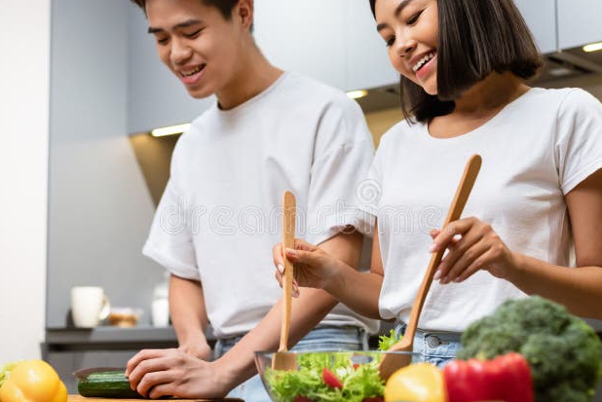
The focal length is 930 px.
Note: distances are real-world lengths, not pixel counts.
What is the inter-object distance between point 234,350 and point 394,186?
1.26 feet

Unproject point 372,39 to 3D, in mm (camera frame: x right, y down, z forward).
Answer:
(230, -520, 2986)

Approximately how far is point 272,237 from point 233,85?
13.6 inches

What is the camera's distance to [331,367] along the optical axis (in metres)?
1.01

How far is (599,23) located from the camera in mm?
2497

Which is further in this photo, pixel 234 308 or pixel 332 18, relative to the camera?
pixel 332 18

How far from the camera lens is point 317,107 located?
73.0 inches

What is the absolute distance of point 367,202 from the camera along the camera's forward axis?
64.5 inches

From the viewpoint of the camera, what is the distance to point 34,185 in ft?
11.4

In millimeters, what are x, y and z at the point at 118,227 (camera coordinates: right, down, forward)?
(-729, 105, 3710)

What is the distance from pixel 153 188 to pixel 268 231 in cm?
213

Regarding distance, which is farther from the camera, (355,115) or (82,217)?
(82,217)

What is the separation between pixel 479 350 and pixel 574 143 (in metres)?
0.55

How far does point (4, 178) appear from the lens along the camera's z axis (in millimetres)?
3372

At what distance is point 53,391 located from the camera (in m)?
1.24

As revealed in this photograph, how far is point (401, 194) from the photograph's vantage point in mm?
1471

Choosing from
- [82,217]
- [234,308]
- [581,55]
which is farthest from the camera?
[82,217]

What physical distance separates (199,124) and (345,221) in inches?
19.9

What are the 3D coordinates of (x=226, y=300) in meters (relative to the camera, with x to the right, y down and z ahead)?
(-0.15, 0.20, 1.84)

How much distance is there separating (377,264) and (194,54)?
0.58m

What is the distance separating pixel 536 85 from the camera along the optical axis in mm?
2899

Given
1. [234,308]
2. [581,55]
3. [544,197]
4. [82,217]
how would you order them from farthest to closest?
[82,217]
[581,55]
[234,308]
[544,197]

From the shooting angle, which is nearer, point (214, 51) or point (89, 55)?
point (214, 51)
